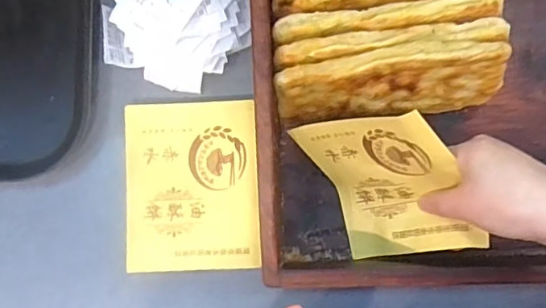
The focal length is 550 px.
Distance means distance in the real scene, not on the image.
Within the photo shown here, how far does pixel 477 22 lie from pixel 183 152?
0.257 meters

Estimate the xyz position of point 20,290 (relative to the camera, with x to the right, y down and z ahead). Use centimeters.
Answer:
(-22.7, 12.3, 49.0)

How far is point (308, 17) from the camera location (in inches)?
15.48

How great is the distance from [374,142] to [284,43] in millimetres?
97

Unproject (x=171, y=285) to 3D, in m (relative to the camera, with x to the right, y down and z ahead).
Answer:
(-0.089, 0.114, 0.474)

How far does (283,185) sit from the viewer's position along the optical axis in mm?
465

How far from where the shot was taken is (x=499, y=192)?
345 millimetres

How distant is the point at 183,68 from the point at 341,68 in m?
0.153

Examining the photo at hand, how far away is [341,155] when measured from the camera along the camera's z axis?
42.8cm

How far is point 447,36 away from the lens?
0.392 meters

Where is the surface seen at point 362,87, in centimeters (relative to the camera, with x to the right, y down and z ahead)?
(7.0, -5.1, 42.3)

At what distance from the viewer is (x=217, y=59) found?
0.464m

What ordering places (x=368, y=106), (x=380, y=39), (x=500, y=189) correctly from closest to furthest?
(x=500, y=189)
(x=380, y=39)
(x=368, y=106)

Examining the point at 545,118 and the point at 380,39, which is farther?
the point at 545,118

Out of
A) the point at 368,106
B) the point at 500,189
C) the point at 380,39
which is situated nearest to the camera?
the point at 500,189

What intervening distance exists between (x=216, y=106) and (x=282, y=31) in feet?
0.349

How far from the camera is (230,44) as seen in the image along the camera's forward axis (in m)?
0.464

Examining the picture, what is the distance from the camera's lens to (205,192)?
46.8 centimetres

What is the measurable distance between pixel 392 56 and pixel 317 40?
0.181ft

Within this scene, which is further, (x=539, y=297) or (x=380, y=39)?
(x=539, y=297)

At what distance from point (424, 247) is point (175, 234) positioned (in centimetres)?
20.5

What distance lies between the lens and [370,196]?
1.468 feet

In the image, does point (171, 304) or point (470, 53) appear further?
point (171, 304)
